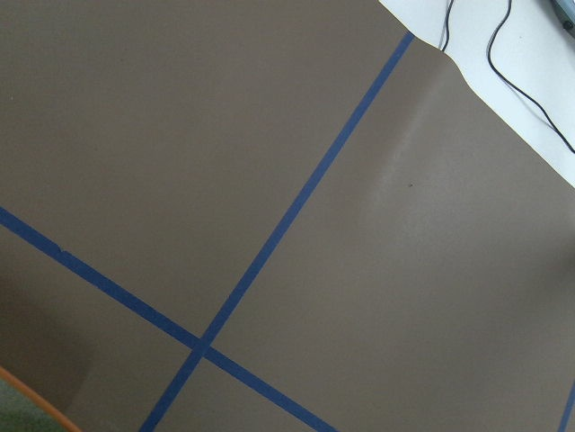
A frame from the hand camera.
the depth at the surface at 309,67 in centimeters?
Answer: Around 41.7 cm.
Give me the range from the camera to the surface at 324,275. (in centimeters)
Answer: It's about 39.2 cm away.
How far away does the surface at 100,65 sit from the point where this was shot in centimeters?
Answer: The surface at 100,65 sits about 34.8 cm away.
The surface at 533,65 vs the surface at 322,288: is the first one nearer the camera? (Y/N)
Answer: N
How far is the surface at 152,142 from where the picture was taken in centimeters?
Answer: Approximately 35.4 cm.
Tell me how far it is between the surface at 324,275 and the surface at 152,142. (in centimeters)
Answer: ~19.5 cm
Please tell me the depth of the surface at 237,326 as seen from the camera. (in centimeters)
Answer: Estimated at 35.8 cm.
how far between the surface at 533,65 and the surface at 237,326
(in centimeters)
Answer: About 65.7 cm, straight-line.
